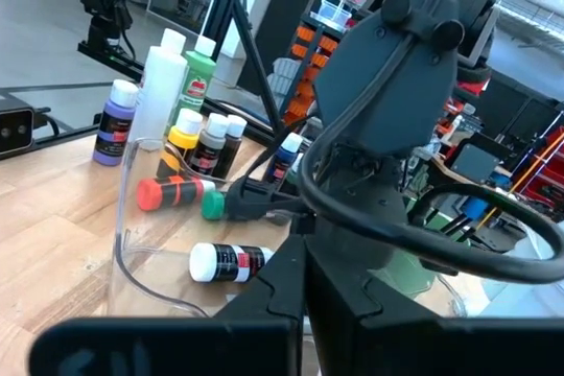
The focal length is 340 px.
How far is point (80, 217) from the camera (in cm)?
32.2
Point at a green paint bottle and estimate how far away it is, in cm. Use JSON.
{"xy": [200, 62], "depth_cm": 51.4}
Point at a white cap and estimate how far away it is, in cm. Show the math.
Pixel: (123, 89)
Edge pixels: (111, 90), (136, 96)
Apparent size = √((136 − 111)² + (96 − 90)²) = 26 px
True size ≈ 2.7 cm
Depth = focal length × true size ÷ apparent size = 340 × 2.7 ÷ 26 = 35.3 cm
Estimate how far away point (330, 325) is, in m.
0.074
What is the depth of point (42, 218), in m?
0.300
